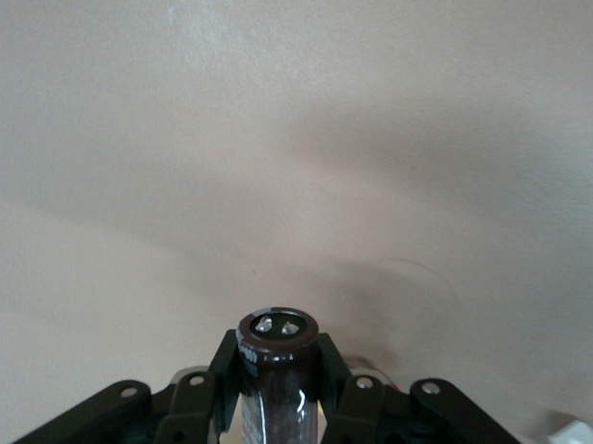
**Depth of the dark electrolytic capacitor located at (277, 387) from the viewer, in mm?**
In this image, the depth of the dark electrolytic capacitor located at (277, 387) is roughly 128 millimetres.

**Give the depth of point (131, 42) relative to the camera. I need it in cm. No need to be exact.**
From the lens, point (131, 42) is about 22 centimetres away.

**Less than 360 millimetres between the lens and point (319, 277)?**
yes

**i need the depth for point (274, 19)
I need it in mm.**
Looking through the camera, point (274, 19) is about 199 millimetres away.

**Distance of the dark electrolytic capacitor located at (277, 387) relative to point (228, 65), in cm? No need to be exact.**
Measured in 3D, the distance from point (228, 65) to the dark electrolytic capacitor located at (277, 387) is 17 centimetres.

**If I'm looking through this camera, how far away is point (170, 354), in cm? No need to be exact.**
Point (170, 354) has a depth from the camera of 28 centimetres.

